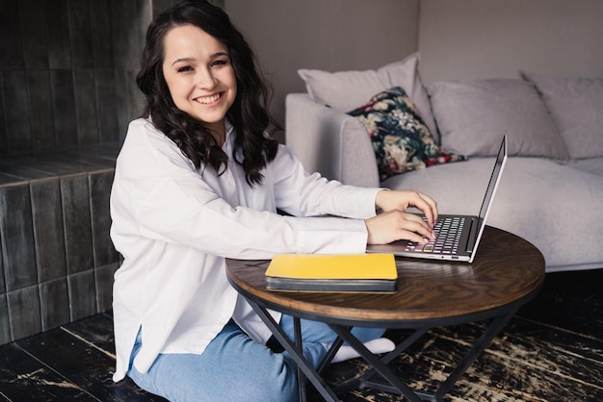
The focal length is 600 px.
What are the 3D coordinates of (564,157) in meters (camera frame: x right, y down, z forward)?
(1.28, -0.21, 2.94)

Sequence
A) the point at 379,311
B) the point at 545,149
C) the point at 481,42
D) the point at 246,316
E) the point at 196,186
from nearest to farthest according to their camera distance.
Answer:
1. the point at 379,311
2. the point at 196,186
3. the point at 246,316
4. the point at 545,149
5. the point at 481,42

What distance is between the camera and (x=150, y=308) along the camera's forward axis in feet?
4.82

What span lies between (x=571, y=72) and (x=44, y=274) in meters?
3.36

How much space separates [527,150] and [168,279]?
6.51ft

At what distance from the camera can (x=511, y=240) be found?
1.45 metres

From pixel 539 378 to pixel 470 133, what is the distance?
134cm

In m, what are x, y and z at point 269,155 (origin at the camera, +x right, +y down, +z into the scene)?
(-0.09, -0.13, 1.66)

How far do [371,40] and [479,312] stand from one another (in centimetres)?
320

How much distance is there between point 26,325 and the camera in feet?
6.61

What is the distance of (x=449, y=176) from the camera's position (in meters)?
2.41

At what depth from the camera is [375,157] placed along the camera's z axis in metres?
2.32

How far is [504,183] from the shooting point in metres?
2.33

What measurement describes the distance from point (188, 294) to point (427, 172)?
134 centimetres

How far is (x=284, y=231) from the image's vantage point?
50.8 inches

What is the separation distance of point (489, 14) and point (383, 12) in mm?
737

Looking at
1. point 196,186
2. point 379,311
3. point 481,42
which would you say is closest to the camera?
point 379,311

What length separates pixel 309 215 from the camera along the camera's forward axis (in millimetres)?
1779

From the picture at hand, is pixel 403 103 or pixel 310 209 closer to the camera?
pixel 310 209

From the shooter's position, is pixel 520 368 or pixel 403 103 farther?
pixel 403 103

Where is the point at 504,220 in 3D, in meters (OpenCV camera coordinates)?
(0.75, 0.07, 2.22)

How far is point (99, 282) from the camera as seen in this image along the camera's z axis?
2209mm

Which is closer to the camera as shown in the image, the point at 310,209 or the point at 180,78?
the point at 180,78
